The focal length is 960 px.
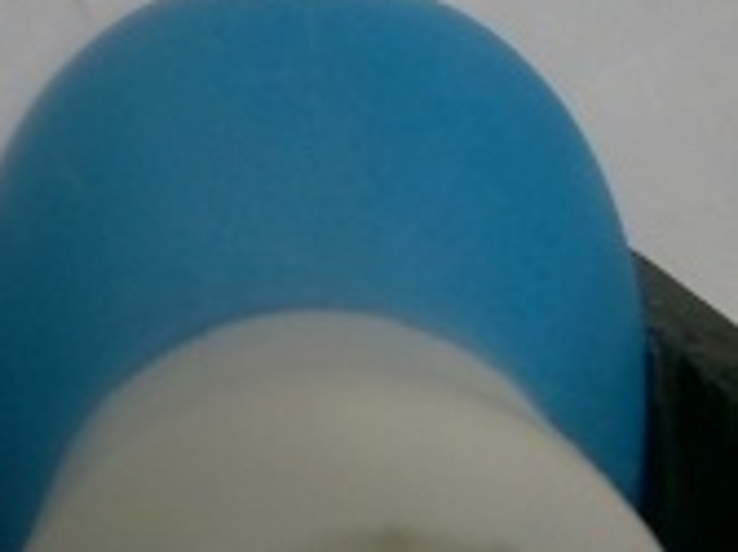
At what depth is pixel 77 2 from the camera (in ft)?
1.13

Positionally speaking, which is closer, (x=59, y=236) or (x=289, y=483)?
(x=289, y=483)

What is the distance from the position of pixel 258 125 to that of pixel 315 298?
0.054 feet

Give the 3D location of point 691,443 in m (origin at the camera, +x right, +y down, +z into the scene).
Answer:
(0.027, 0.014, 0.092)

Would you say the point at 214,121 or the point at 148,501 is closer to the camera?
the point at 148,501

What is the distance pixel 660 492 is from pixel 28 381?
0.06 m

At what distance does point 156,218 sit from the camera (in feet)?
0.25

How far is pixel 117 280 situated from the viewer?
3.00 inches

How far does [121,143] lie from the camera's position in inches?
3.18

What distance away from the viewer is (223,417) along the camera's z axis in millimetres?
61

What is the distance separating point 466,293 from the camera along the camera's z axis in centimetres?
8.1

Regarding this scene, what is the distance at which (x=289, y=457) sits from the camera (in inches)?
2.33

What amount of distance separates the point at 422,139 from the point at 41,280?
0.114 feet

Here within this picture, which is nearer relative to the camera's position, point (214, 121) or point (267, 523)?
point (267, 523)

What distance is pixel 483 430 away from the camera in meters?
0.06

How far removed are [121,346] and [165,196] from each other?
13 millimetres

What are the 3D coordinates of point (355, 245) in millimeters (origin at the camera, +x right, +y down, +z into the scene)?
(-1, -3, 78)

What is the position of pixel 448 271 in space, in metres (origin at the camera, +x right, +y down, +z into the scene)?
(0.006, 0.000, 0.081)

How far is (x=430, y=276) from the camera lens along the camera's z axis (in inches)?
3.13

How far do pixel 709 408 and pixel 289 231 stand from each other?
39 millimetres

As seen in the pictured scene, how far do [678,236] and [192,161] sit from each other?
1.183ft
